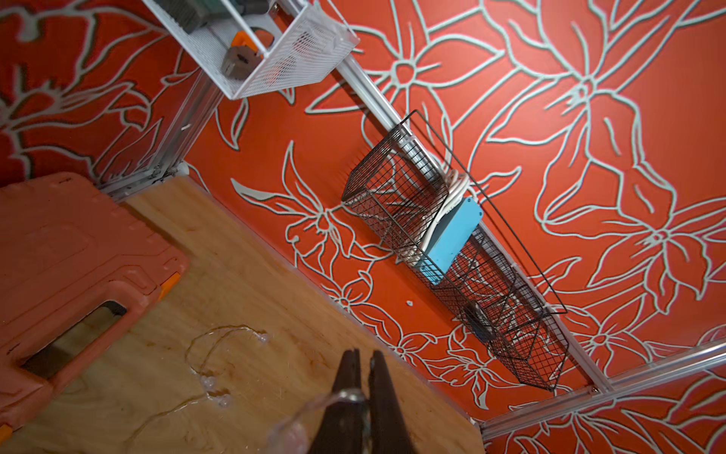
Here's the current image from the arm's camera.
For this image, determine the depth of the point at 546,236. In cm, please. Approximately 56 centimetres.
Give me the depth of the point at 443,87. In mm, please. About 444 millimetres.
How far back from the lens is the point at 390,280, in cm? That's 65 centimetres.
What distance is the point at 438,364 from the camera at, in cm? It's 78 centimetres away.
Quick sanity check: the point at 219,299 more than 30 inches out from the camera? no
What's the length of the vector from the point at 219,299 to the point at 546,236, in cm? Roughly 67 centimetres.
